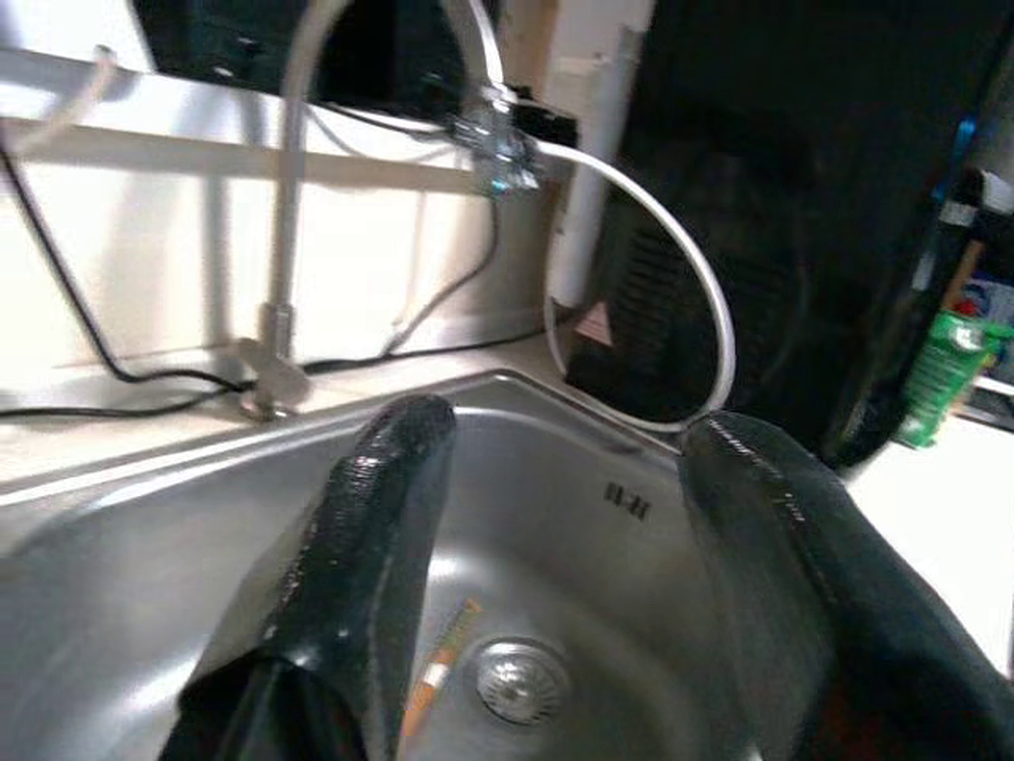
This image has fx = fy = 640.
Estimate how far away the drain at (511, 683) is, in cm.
59.7
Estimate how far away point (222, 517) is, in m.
0.472
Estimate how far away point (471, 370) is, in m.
0.708
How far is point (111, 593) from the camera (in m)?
0.415
